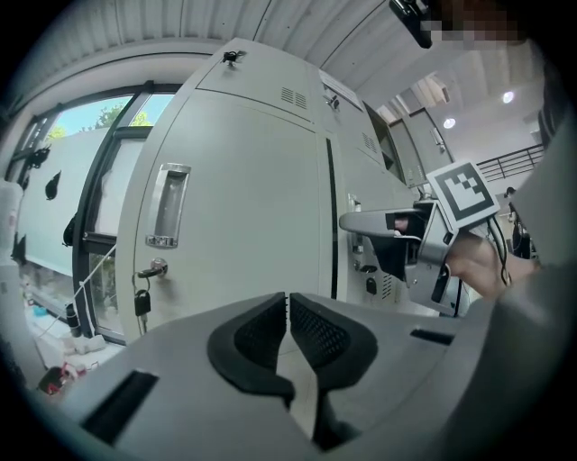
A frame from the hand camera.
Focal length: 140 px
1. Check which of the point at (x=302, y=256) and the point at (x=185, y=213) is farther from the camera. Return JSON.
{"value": "point at (x=302, y=256)"}
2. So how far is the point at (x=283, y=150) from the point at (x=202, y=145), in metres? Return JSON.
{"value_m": 0.130}
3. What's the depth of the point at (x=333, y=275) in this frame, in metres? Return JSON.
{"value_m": 0.228}
